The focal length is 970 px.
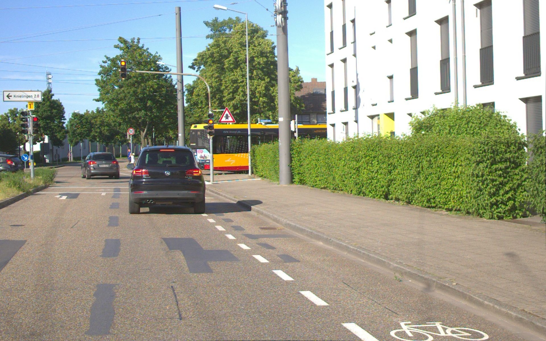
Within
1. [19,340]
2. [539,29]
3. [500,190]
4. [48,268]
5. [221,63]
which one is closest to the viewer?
[19,340]

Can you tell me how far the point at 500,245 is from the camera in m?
13.4

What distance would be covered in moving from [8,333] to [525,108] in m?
19.4

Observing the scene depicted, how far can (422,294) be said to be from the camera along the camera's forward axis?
10.2 m

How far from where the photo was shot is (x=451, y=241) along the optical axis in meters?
14.2

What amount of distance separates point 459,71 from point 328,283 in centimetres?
1992

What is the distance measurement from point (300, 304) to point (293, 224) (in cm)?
1029

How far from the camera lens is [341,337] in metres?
7.86

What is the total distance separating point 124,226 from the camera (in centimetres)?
1912

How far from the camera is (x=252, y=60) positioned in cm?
7626

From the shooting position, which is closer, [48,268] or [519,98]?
[48,268]

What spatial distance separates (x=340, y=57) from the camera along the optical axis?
4624 centimetres

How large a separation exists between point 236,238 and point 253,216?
16.7 feet

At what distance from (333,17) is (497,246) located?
34.9m

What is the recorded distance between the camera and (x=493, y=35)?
90.7 ft

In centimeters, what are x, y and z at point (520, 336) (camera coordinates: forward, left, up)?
(790, -202, -136)

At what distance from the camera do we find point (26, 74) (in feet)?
146

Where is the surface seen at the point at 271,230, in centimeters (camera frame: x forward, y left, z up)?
(1866, 0, -121)

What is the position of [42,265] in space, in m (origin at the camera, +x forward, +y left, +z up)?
(12.64, 2.97, -1.27)

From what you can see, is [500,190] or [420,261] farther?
[500,190]

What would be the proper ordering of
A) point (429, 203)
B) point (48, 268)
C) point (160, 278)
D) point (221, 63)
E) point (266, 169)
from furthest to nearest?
point (221, 63) → point (266, 169) → point (429, 203) → point (48, 268) → point (160, 278)

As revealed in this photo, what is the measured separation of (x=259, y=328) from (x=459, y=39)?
75.2 ft
